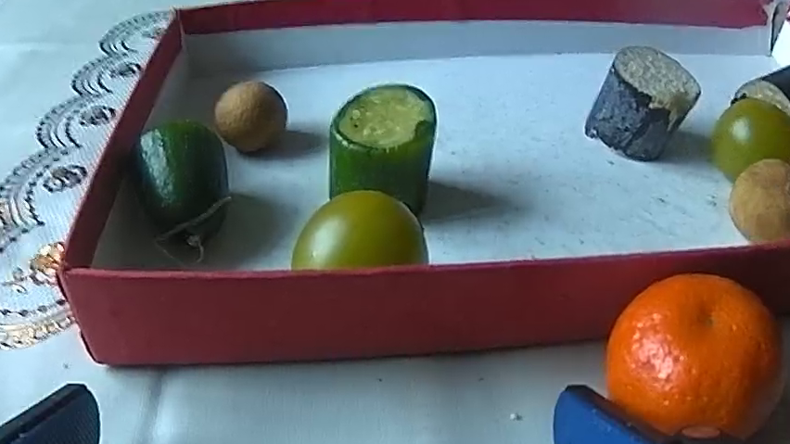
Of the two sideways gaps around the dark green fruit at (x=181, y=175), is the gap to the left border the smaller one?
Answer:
yes
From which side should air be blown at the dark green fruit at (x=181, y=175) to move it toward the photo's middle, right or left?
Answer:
left
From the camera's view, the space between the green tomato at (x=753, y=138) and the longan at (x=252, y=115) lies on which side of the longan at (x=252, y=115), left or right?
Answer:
right
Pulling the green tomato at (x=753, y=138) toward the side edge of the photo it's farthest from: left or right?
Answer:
left
